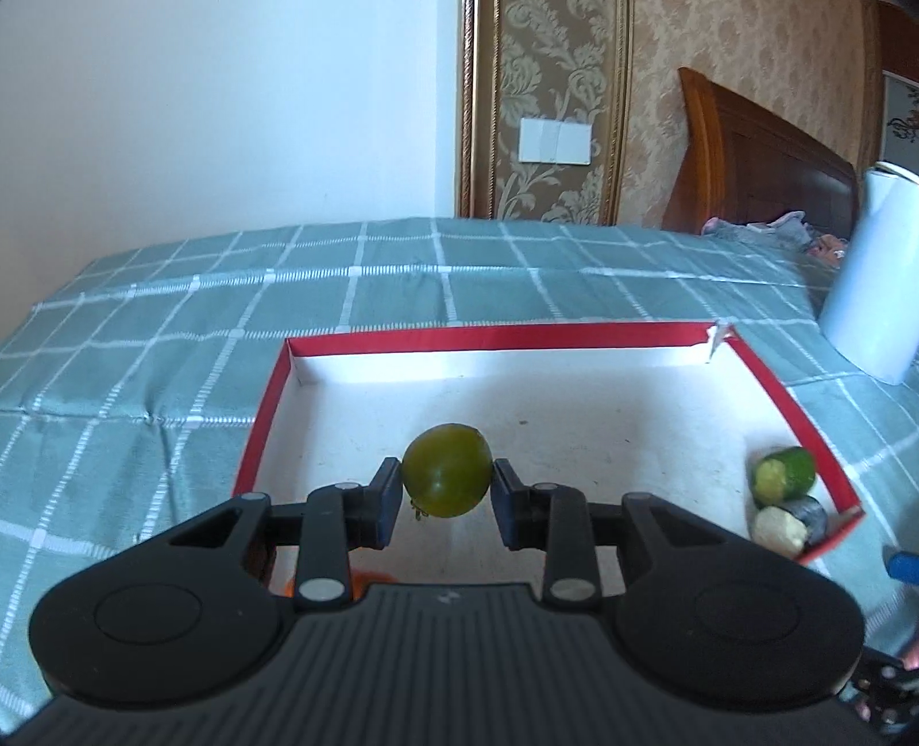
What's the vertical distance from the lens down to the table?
About 17.6 centimetres
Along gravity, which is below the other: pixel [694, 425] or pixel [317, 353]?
Pixel [694, 425]
